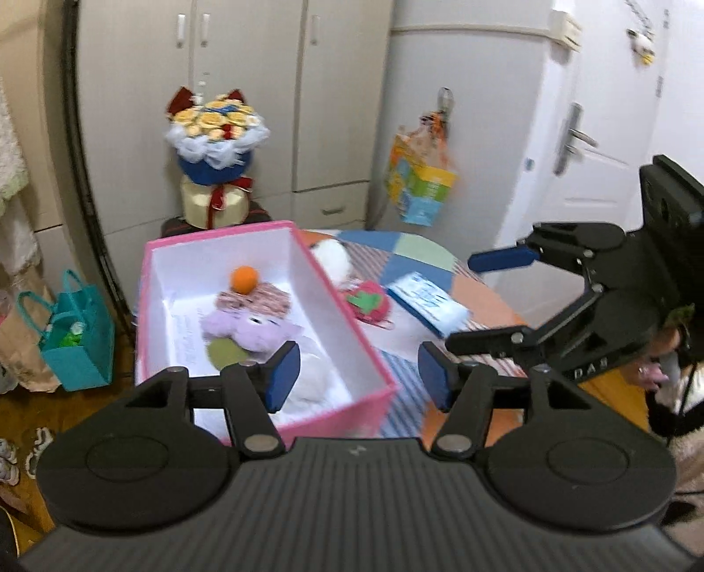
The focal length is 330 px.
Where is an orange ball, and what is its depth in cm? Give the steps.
Location: (243, 279)
Edge pixels: (230, 275), (257, 284)
Span in pixels = sqrt((257 - 230)**2 + (284 - 275)**2) = 28 px
Physical span ~ 3.9 cm
Depth = focal length * physical span / span in pixels = 330 * 3.9 / 28 = 46.0 cm
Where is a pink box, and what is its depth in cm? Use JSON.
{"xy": [184, 271], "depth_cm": 40.6}
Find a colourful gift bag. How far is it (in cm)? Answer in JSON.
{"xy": [79, 354], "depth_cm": 63.6}
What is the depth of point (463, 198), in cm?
92.2
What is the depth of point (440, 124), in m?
0.88
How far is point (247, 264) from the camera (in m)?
0.44
